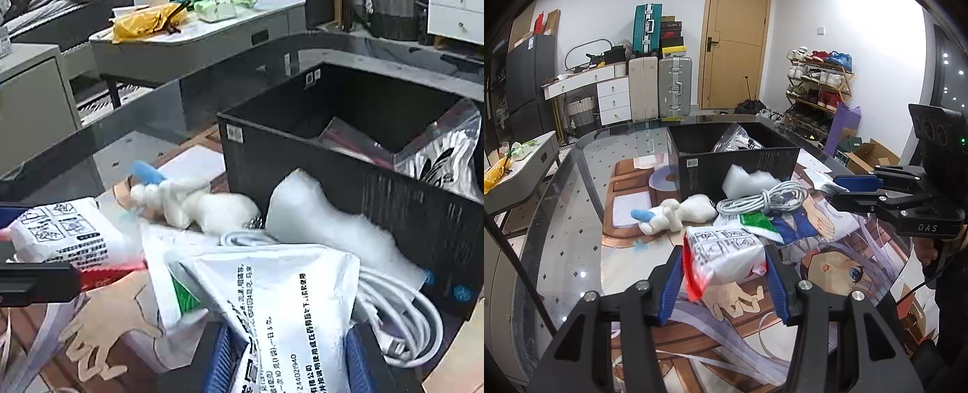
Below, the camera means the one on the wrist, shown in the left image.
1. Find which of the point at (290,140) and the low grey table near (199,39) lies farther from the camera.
the low grey table near (199,39)
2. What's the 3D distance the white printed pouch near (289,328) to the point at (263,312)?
I'd say 0.009 m.
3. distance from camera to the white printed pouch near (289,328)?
Approximately 0.119 m.
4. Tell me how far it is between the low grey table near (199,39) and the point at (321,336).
I'd say 1.118 m.
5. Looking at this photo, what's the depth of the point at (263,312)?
About 0.120 m.
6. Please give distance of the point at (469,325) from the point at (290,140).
I'd say 0.140 m.
